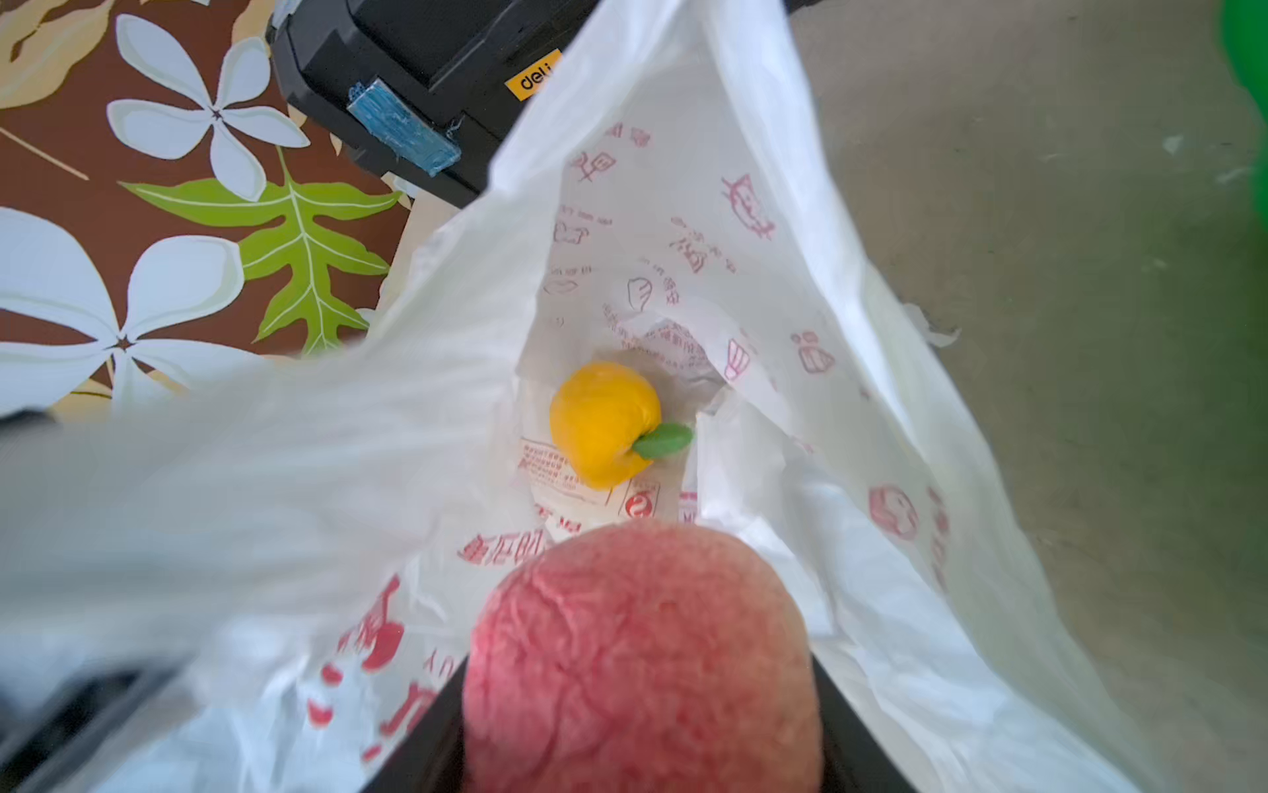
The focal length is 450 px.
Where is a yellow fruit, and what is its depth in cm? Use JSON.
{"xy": [604, 422], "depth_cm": 23.7}
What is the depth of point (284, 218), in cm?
49.1
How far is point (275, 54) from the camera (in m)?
0.299
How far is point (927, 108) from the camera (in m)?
0.225
